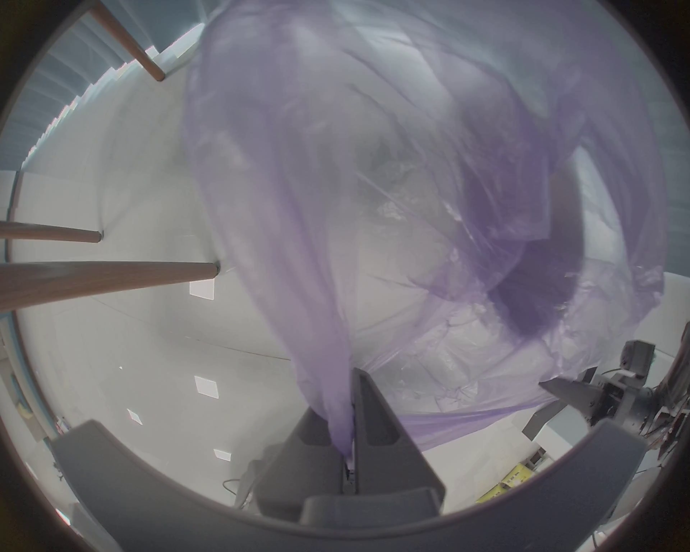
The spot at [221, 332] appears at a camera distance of 30 cm.
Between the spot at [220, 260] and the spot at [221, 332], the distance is 13 cm.
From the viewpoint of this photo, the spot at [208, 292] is 28 cm away.
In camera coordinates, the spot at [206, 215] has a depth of 27 cm.
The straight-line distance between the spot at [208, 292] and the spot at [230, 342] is 10 cm.
